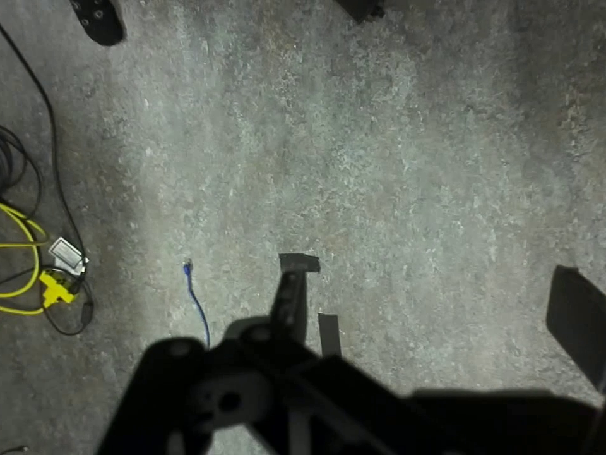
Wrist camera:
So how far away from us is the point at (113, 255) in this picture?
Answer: Depth: 125.2 cm.
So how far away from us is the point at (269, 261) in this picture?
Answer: Depth: 113.9 cm.
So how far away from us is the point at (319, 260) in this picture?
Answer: Depth: 110.1 cm.
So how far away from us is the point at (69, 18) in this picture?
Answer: Depth: 110.6 cm.
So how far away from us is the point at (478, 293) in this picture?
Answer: Depth: 101.2 cm.
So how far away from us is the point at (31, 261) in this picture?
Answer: Depth: 132.6 cm.
